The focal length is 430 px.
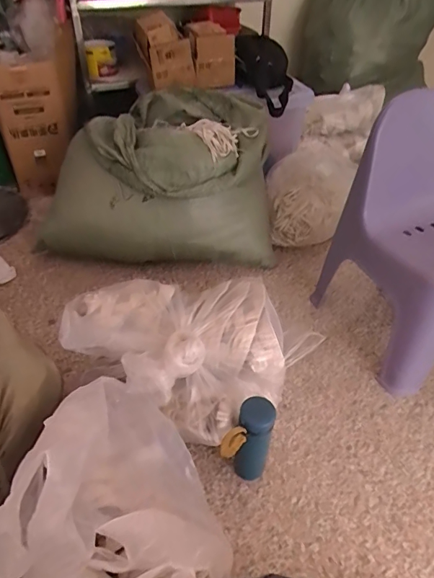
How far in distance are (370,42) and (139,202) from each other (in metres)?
1.212

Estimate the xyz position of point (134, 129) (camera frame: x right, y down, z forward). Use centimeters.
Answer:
(-22.6, -43.8, 119.2)

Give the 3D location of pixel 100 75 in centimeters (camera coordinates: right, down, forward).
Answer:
(-38.8, -71.3, 145.0)

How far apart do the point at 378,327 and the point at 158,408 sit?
0.691m

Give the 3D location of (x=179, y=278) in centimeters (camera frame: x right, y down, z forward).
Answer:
(-11.5, -3.2, 131.9)

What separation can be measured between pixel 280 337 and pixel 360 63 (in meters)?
1.353

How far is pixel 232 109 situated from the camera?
1293 millimetres

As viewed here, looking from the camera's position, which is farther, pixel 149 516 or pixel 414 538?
pixel 414 538

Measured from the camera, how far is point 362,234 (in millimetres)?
1028

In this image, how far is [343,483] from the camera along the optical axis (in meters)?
0.893

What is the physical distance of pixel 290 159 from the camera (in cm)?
142.5

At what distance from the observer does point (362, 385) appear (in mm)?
1066

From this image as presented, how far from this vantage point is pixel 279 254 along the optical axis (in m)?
1.392

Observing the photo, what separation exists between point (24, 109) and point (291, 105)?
0.829m

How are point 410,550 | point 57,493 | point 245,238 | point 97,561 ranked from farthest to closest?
point 245,238
point 410,550
point 97,561
point 57,493

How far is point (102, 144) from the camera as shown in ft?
3.756

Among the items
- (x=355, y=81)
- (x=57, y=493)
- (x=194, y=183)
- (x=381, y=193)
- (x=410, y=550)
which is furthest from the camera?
(x=355, y=81)

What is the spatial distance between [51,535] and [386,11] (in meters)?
2.037

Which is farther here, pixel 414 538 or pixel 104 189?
pixel 104 189

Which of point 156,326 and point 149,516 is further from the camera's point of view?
point 156,326

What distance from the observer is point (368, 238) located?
39.87 inches

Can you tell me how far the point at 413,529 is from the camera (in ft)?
2.712

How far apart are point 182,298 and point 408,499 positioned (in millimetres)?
612
